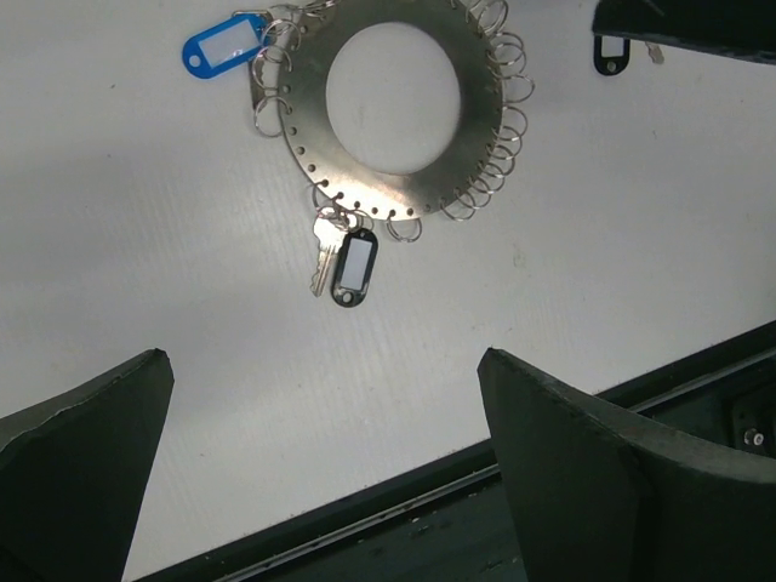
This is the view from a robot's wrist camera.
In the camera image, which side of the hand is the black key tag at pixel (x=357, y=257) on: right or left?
right

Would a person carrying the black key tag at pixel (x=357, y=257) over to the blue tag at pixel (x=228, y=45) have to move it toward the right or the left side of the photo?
left

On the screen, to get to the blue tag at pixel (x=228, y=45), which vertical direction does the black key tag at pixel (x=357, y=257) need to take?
up

